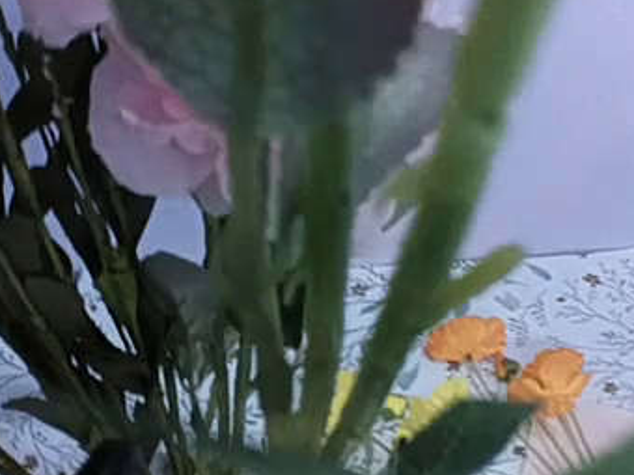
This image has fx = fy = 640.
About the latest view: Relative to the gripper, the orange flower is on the right.
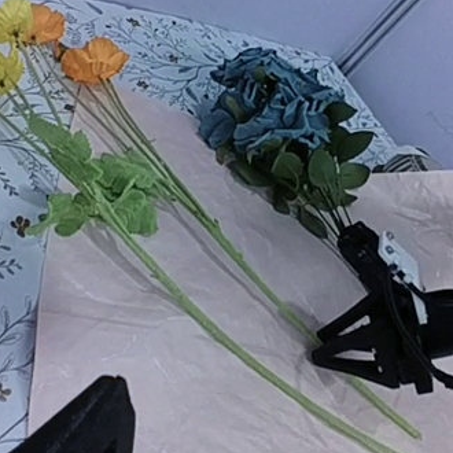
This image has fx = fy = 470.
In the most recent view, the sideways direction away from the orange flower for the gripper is right.
